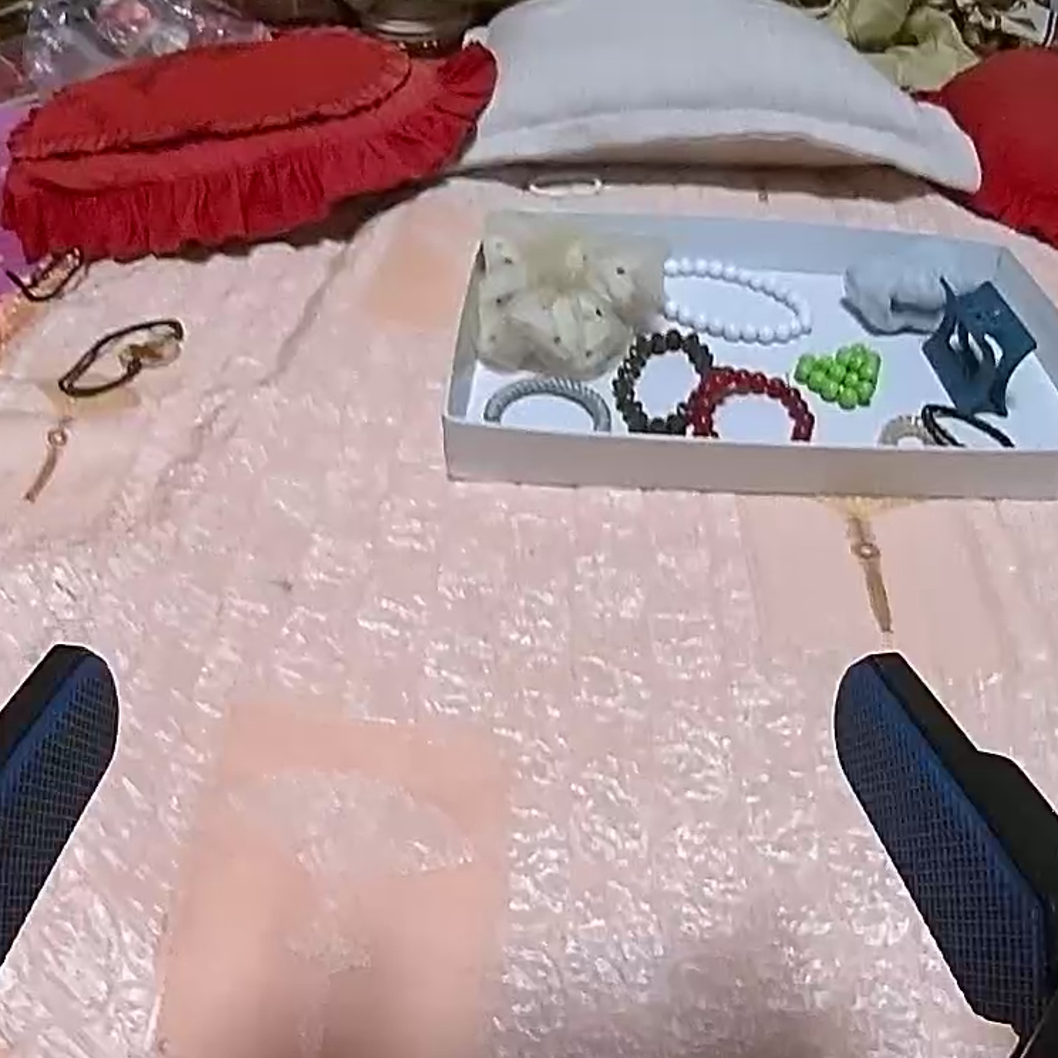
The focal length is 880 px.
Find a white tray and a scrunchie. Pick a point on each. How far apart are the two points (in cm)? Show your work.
White tray: pixel (774, 471), depth: about 35.4 cm
Scrunchie: pixel (573, 307), depth: about 43.0 cm
Difference across the image: about 10.9 cm
Depth difference = 43.0 - 35.4 = 7.6 cm
Distance = sqrt(difference across the image^2 + depth difference^2) = sqrt(10.9^2 + 7.6^2) = 13.3 cm
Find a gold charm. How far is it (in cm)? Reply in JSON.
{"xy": [53, 454], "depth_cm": 40.3}
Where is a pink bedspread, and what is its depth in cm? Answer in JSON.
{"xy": [344, 634], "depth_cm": 31.5}
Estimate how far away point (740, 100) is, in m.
0.577
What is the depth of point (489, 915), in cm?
22.9
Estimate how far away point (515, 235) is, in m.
0.478
